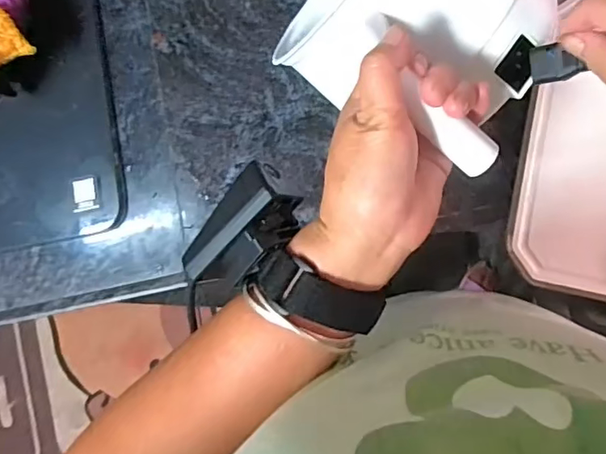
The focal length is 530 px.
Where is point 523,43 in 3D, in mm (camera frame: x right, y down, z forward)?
(137, -114, 305)

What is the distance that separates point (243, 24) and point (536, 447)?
0.42m

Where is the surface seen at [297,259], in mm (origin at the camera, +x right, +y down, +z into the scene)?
(-1, 14, 265)

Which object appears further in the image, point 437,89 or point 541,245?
point 541,245

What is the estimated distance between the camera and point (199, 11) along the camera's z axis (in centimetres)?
50.1

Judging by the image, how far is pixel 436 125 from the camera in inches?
10.79

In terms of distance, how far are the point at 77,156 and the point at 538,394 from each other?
447 mm

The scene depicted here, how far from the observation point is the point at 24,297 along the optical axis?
0.54 meters

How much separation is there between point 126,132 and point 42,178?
0.09 m

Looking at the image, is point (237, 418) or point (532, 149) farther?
point (532, 149)

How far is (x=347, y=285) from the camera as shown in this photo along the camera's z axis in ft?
0.88

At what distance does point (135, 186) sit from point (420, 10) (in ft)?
1.09

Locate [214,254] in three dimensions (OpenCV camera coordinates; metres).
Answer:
(-0.044, 0.012, 0.283)

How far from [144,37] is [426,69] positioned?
340 mm

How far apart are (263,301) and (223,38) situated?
0.32 meters

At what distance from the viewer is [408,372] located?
26.6 cm

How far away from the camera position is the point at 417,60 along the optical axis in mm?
265

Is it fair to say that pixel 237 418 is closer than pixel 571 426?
No

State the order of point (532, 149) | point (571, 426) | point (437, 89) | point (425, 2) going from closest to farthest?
point (571, 426) → point (437, 89) → point (425, 2) → point (532, 149)

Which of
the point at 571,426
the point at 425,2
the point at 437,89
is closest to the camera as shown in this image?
the point at 571,426

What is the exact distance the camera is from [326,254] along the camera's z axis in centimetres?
26.1

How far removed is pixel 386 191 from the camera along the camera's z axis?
252 millimetres

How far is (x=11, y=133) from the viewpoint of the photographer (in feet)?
1.73
